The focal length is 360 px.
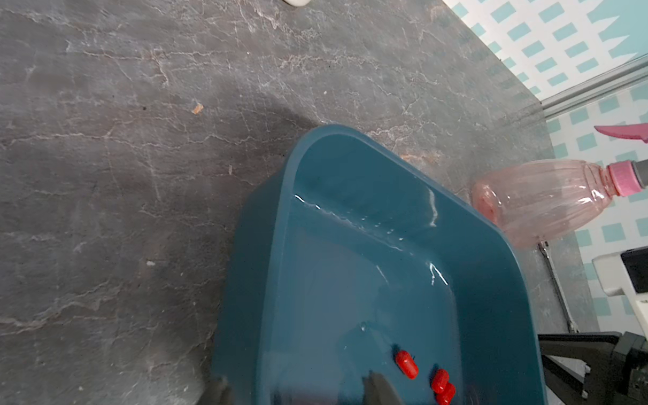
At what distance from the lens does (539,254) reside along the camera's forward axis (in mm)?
528

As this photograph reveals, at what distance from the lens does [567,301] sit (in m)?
0.547

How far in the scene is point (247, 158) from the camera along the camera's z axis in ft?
0.725

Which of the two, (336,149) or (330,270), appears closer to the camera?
(336,149)

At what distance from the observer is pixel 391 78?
0.374 metres

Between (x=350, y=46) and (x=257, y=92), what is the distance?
0.136 meters

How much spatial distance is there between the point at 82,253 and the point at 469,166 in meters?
0.412

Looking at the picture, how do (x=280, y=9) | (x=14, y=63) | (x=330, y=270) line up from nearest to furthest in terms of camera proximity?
(x=14, y=63) < (x=330, y=270) < (x=280, y=9)

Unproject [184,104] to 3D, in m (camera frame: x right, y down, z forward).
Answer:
(-0.081, -0.053, 0.199)

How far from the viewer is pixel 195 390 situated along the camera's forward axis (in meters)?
0.165

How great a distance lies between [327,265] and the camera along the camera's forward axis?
0.238m

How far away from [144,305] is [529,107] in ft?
2.440

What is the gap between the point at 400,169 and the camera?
8.70 inches

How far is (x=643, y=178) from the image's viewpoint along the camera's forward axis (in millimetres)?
347

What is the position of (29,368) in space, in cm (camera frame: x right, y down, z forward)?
(-11.1, 5.9, 12.6)

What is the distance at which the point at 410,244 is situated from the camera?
0.987 ft

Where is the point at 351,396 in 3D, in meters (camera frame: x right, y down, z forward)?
(0.016, 0.112, 0.225)

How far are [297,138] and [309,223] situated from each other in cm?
5.9

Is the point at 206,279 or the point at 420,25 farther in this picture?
the point at 420,25

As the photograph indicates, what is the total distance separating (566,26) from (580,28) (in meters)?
0.027

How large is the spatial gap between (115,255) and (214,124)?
9.1cm

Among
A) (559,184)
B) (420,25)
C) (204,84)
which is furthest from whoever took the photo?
(420,25)
